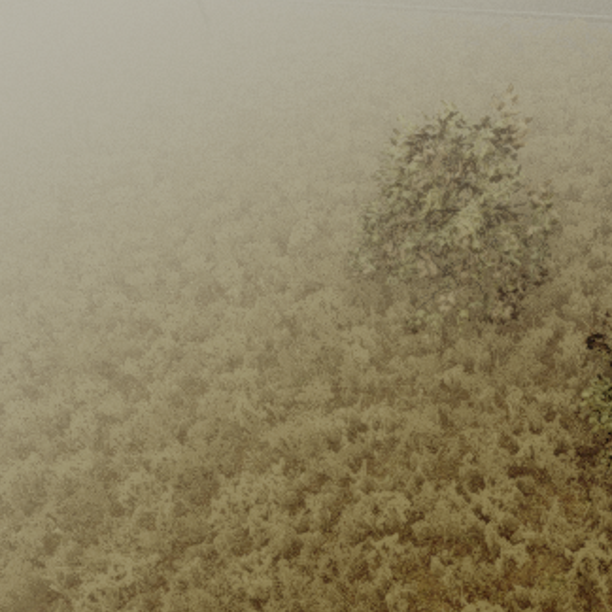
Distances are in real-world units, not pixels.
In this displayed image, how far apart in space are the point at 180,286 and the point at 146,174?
5.54 metres

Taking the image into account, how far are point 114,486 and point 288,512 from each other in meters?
2.63

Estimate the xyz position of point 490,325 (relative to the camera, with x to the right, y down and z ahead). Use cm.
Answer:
(298, 31, 936)

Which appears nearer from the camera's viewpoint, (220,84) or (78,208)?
(78,208)

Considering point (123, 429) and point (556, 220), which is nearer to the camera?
point (556, 220)

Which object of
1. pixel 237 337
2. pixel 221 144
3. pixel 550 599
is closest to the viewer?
pixel 550 599

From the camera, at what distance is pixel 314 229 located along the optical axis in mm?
13277

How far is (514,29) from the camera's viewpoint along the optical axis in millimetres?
20664

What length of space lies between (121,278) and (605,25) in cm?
1734

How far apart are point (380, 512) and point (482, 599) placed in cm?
161

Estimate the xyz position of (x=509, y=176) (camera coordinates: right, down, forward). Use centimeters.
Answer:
(329, -209, 922)

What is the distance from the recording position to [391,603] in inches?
268

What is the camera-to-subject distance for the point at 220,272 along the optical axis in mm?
12920

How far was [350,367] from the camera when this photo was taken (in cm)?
943

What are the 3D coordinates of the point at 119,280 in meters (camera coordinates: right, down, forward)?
(-3.88, -0.61, 13.95)

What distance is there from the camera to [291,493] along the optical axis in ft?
27.2

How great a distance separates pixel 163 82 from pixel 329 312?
18.6m

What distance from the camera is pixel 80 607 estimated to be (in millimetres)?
7924

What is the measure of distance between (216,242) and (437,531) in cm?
904

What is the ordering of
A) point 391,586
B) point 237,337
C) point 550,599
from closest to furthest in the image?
point 550,599
point 391,586
point 237,337

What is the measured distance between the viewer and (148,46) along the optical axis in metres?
31.5

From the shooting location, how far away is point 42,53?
114 feet

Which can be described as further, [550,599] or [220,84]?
[220,84]
